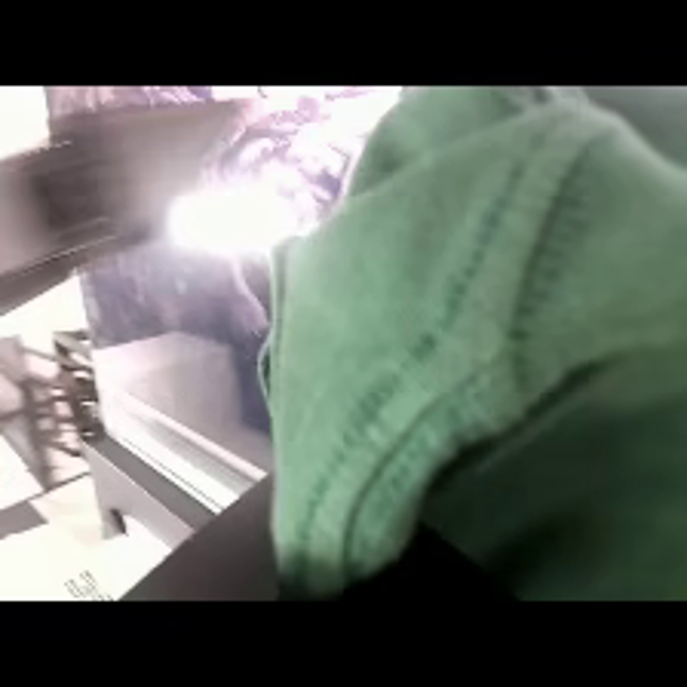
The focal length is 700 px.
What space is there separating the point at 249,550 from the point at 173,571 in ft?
0.046

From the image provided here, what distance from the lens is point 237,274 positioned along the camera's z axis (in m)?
0.609

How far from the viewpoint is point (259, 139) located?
53.2 centimetres

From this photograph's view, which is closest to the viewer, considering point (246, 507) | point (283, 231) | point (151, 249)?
point (246, 507)

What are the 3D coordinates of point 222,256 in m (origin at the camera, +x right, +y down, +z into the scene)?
(-0.067, -0.111, 0.622)

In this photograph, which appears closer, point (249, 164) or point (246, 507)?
point (246, 507)

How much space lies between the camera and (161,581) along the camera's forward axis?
0.332 feet

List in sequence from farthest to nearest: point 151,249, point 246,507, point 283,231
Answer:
point 151,249 > point 283,231 > point 246,507

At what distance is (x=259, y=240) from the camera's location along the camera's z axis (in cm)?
56.6

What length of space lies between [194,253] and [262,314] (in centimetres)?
11.9

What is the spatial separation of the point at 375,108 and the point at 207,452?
1.425 ft

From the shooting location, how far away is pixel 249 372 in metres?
0.636

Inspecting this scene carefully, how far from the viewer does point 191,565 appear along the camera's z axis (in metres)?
0.107

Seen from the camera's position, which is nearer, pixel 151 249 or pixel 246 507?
pixel 246 507

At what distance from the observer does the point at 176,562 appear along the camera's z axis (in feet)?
0.352

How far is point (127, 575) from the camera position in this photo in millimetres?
1020

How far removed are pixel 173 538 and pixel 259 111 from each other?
55.0 cm

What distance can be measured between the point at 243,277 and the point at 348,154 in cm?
17.7

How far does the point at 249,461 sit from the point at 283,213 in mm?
258

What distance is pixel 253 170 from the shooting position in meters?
0.547

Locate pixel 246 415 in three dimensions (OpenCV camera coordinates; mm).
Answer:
(-48, 32, 662)

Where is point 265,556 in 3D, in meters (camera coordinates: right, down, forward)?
(-0.005, 0.028, 0.111)
